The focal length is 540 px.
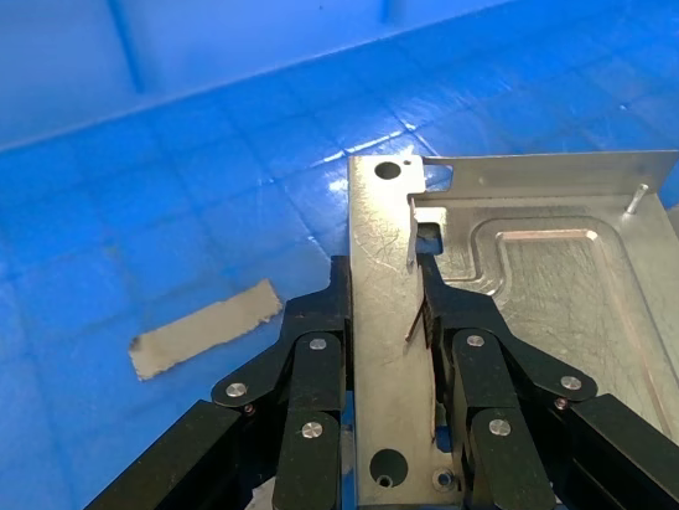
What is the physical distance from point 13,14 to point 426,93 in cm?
26.4

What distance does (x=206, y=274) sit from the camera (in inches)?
11.60

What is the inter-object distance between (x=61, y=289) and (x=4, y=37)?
0.148m

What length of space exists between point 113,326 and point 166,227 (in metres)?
0.069

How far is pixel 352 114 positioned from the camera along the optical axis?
0.381 meters

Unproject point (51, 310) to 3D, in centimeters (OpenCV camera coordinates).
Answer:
(-15.0, 2.9, 28.0)

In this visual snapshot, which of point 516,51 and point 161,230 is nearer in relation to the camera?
point 161,230

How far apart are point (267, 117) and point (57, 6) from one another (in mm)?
138

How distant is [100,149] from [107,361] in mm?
160

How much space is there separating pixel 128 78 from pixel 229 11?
81mm

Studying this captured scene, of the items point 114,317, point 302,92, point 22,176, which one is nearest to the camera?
point 114,317

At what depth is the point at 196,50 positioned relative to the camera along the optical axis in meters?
0.367

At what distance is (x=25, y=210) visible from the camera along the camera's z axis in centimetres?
32.4

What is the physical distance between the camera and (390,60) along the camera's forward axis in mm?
422

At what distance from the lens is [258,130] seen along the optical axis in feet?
1.215

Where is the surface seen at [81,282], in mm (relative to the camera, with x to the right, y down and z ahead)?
(-139, 15, 292)

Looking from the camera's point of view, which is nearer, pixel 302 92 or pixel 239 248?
pixel 239 248

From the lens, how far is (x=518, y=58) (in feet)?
1.403

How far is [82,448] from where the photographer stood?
23.6 cm

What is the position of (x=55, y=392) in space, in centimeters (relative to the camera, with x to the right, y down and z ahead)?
(-13.3, 6.5, 25.2)

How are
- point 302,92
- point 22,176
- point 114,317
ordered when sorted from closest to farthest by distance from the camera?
point 114,317, point 22,176, point 302,92

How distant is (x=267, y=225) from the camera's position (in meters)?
0.317

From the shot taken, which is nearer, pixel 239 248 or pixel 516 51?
pixel 239 248
